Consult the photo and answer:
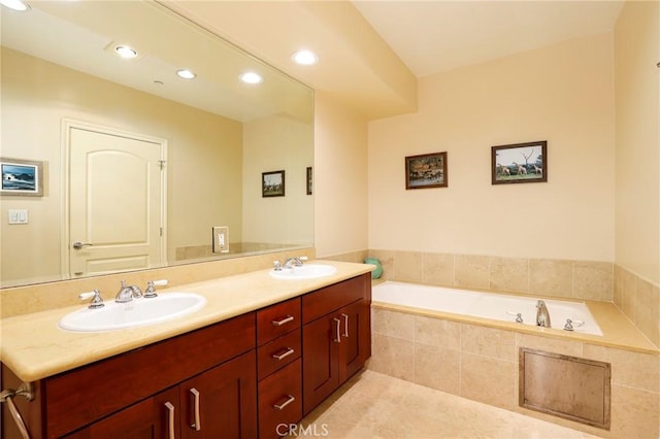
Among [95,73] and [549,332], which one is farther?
[549,332]

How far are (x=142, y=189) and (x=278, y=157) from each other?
42.6 inches

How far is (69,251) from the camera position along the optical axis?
1.35 m

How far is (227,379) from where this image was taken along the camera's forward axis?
121 centimetres

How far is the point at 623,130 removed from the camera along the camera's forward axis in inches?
82.0

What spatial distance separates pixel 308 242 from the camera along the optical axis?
2.57 metres

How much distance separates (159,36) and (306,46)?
0.80 metres

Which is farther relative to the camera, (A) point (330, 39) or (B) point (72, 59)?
(A) point (330, 39)

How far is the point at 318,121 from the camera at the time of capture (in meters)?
2.59

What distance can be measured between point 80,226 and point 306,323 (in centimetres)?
117

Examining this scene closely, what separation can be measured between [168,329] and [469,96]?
2.97 m

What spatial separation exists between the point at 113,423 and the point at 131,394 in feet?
0.25

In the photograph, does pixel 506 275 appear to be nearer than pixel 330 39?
No

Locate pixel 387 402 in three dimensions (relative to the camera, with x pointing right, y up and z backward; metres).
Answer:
(0.38, -1.21, -2.03)

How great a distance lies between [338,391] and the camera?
2.17m

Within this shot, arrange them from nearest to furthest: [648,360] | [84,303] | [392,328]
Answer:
[84,303] < [648,360] < [392,328]

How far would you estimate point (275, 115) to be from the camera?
95.1 inches

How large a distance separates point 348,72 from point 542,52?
166 cm

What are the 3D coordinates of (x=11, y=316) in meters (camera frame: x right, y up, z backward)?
(-1.15, -0.35, -1.12)

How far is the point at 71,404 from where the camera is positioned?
2.67ft

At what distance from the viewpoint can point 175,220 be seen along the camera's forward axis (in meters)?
1.75

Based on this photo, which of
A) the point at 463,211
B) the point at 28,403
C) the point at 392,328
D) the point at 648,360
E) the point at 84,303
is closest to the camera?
the point at 28,403

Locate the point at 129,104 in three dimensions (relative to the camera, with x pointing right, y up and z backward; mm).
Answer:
(-1038, 595, -1596)
